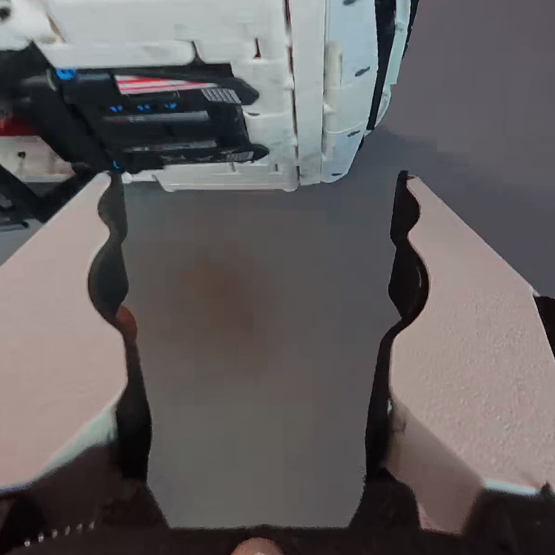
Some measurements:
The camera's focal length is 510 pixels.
distance camera the surface at (x=184, y=102)
Answer: Maybe 13.2 cm.
what is distance of the surface at (x=220, y=445) to the camera
Answer: That's 18.0 cm.
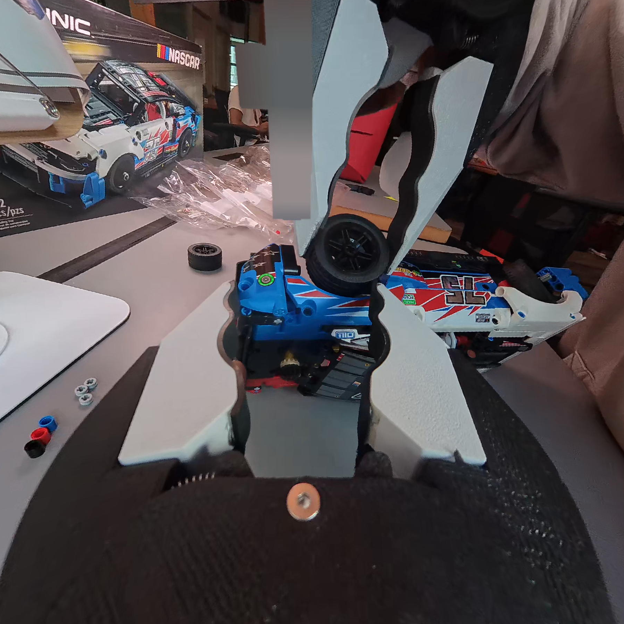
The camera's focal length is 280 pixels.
distance camera the surface at (x=55, y=306)
Answer: Maybe 25.9 cm.
what is distance of the surface at (x=21, y=162) to the camera
Answer: That's 33.2 cm.
